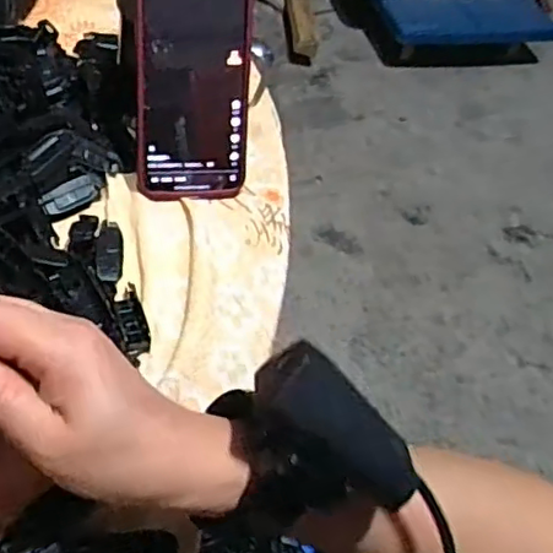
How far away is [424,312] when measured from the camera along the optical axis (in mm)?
1586

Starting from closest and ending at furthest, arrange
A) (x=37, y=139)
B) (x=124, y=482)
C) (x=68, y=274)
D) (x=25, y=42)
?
(x=124, y=482) → (x=68, y=274) → (x=37, y=139) → (x=25, y=42)

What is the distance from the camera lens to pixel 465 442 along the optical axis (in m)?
1.434

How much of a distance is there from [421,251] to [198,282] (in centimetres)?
131.0

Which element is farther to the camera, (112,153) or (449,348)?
(449,348)

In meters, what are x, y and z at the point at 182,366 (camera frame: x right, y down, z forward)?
(-0.055, 0.051, 0.406)

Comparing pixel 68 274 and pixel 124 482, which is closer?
pixel 124 482

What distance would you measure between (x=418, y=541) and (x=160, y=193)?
0.279 meters

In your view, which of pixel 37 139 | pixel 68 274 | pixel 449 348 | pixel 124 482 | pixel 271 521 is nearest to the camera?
pixel 124 482

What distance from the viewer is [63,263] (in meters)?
0.416

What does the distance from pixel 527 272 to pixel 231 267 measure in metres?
1.438

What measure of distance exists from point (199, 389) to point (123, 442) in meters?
0.127

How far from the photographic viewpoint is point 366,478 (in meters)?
0.288

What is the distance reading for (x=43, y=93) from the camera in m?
0.485

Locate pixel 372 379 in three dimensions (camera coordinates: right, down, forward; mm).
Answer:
(177, 199, 1454)

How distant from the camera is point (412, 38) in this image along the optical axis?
92.54 inches

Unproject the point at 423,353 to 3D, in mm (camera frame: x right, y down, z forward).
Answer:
(285, 154, 1518)

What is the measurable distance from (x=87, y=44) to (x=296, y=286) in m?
1.144

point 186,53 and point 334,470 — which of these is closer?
point 334,470

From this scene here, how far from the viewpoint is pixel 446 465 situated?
0.357 meters

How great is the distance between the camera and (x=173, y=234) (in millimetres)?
474

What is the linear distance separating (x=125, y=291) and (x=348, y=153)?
1.573 meters

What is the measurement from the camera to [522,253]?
5.924 feet
